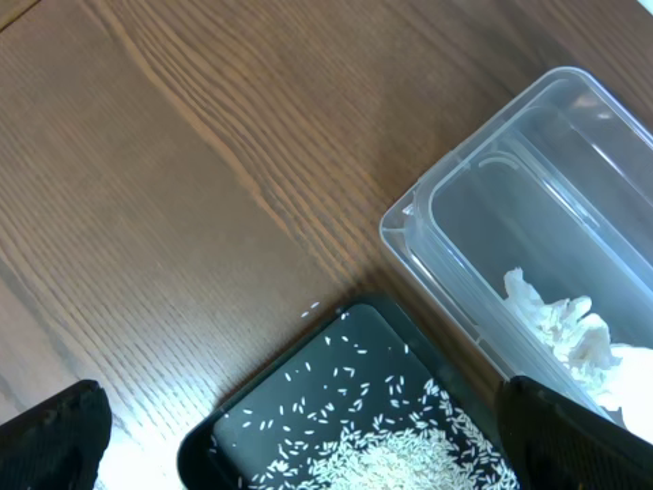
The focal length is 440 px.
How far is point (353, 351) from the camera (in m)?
0.339
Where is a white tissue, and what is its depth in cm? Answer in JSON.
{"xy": [625, 373], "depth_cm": 29.7}
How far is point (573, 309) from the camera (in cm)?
30.6
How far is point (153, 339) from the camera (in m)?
0.346
